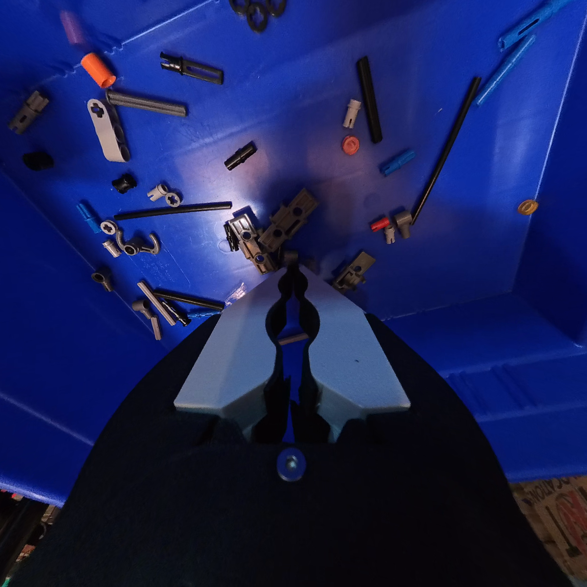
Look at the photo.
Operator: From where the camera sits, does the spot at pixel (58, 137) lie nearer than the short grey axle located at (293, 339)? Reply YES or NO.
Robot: YES
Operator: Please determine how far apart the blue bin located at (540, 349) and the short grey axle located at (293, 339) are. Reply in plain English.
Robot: A straight line from the blue bin located at (540, 349) to the short grey axle located at (293, 339) would be 150 mm long.
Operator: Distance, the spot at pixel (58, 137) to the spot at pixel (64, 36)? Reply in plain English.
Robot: Taking depth into account, the spot at pixel (58, 137) and the spot at pixel (64, 36) are 47 mm apart.
